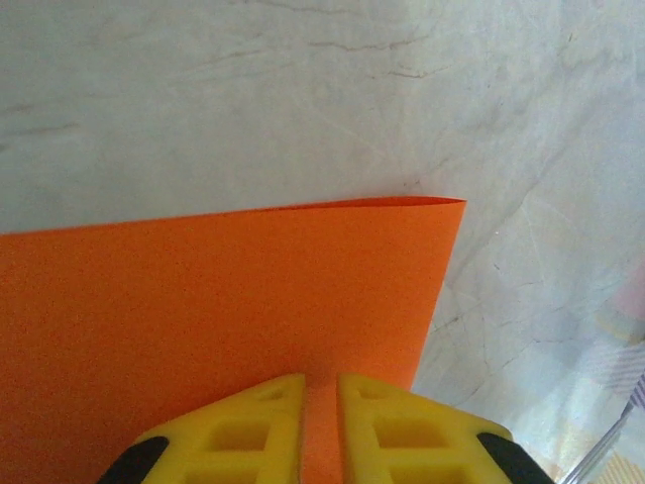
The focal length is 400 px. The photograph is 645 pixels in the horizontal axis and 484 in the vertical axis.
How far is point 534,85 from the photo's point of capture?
109 millimetres

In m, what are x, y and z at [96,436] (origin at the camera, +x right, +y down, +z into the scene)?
(-0.039, 0.033, 0.066)

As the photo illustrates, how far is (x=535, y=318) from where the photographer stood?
17.8 centimetres

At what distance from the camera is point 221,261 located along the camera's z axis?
0.067 meters

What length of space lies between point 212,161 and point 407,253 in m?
0.053

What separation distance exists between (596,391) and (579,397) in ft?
0.160

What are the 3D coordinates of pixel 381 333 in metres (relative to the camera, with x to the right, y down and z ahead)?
(0.015, 0.024, 0.102)

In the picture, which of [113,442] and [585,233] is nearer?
[113,442]

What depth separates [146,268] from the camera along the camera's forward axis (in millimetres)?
60

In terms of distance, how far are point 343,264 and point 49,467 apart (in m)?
0.063

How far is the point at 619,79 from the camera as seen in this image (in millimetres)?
141

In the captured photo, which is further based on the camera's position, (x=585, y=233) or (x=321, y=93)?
(x=585, y=233)

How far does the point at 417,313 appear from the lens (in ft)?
0.358

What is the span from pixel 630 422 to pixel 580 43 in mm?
682

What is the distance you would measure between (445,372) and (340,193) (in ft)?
0.301

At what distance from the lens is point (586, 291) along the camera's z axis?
21.3 cm

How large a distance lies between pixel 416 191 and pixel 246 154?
4.6 cm

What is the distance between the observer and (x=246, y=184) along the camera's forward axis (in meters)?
0.067

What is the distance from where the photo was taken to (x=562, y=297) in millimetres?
191

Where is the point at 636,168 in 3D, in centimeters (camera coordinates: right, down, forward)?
(15.0, -3.5, 18.9)

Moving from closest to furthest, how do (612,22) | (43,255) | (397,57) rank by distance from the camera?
(43,255), (397,57), (612,22)

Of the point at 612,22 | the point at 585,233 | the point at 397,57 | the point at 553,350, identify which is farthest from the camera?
the point at 553,350
